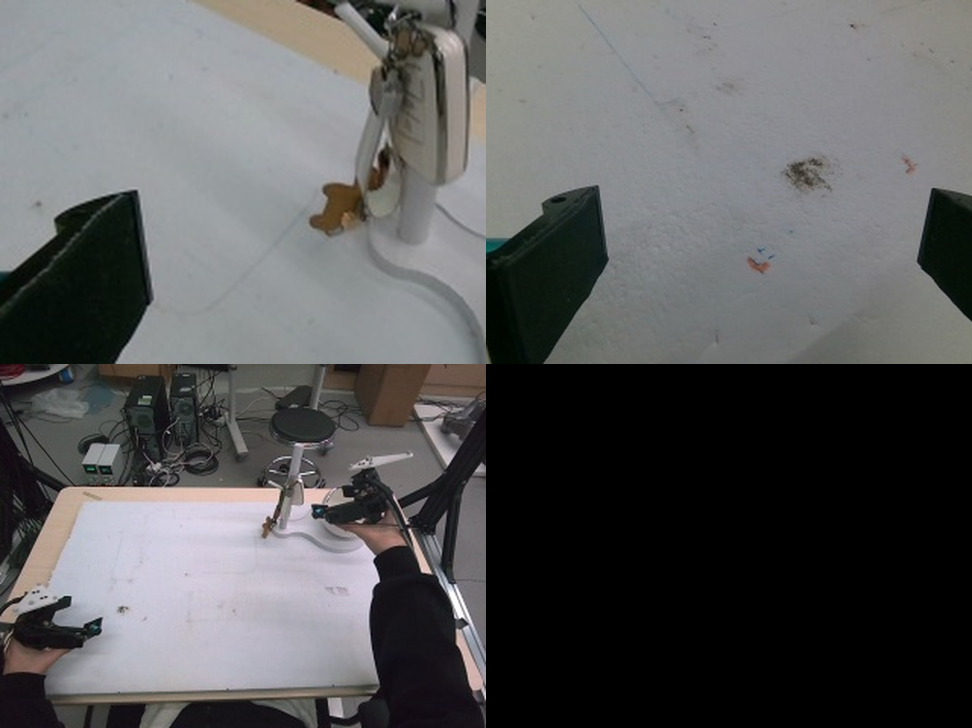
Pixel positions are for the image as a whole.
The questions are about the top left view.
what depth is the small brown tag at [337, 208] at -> It's 322 millimetres away.
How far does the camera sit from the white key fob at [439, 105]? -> Roughly 171 millimetres from the viewpoint.
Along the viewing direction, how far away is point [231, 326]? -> Its depth is about 308 millimetres.
